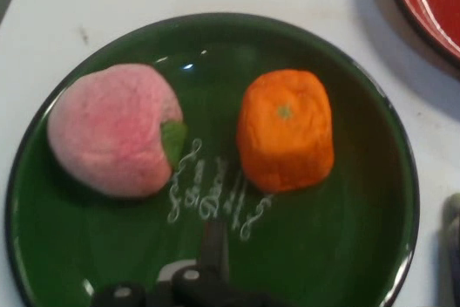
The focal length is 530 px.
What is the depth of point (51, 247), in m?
0.293
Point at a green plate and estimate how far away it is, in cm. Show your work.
Pixel: (327, 247)
Endpoints: (7, 196), (409, 147)
Size in pixels = √((409 − 7)² + (196 − 147)²) = 405 px
Real size ≈ 22.2 cm
Distance = focal length × real size / size in pixels = 530 × 22.2 / 405 = 29.1 cm
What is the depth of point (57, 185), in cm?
31.2
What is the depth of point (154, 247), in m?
0.302
